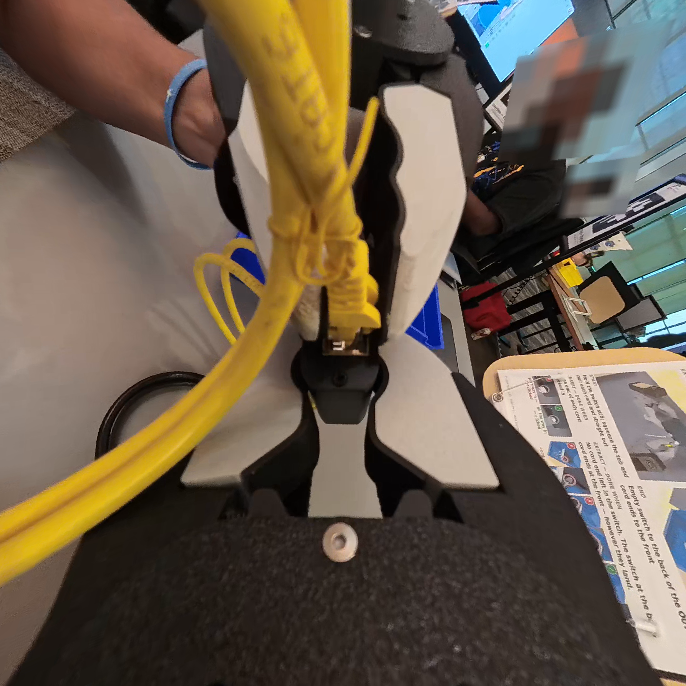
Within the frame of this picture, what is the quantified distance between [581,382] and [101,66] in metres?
0.576

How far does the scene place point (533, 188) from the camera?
1.095 metres

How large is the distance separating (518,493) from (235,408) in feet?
0.231

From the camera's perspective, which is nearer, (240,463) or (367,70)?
(240,463)

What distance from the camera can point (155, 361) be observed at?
10.15 inches

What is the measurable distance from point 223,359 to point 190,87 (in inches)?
9.32

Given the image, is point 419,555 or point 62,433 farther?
point 62,433

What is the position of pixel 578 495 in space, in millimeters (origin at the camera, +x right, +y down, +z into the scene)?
(253, 164, 309)

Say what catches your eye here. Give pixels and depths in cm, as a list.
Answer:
- light blue wristband [169, 114]: 20.1 cm
- grey sleeve [22, 111]: 90.4 cm

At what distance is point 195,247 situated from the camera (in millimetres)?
329

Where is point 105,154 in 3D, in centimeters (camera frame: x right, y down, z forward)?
(-24.9, -19.7, 30.2)

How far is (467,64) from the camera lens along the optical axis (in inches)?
111.65

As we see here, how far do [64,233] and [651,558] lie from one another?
605 mm

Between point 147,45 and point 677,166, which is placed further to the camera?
point 677,166

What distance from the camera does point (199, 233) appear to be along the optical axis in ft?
1.111

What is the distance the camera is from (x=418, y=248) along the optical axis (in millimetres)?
73

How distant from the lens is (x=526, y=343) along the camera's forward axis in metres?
3.585

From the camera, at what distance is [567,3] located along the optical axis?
247.7cm
